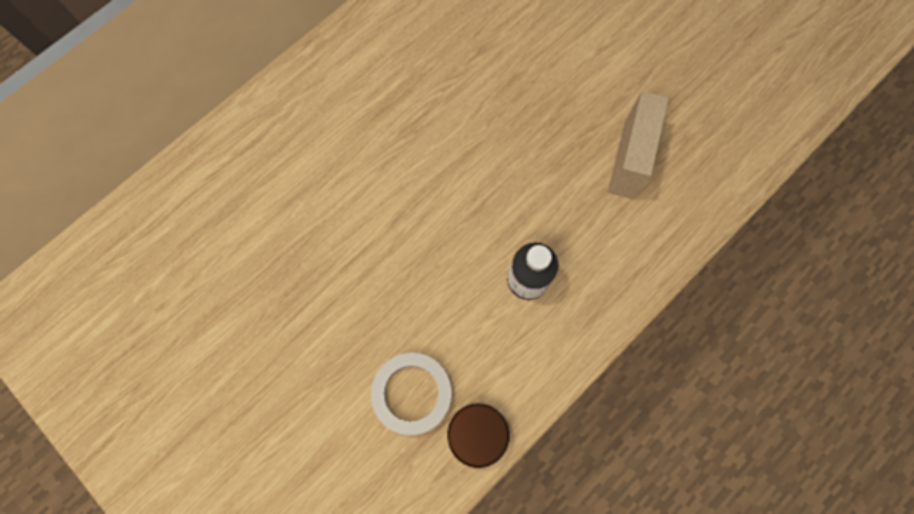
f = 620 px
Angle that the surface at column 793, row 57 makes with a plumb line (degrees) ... 90
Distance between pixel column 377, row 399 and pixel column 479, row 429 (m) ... 0.15
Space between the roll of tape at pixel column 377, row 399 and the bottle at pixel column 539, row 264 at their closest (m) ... 0.15
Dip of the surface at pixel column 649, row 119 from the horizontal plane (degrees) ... 0
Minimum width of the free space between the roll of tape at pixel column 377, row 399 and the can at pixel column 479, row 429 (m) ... 0.01
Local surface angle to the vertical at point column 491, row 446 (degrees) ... 90
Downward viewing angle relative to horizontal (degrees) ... 75
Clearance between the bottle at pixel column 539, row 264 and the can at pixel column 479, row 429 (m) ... 0.16
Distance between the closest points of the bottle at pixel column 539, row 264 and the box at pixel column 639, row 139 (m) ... 0.15
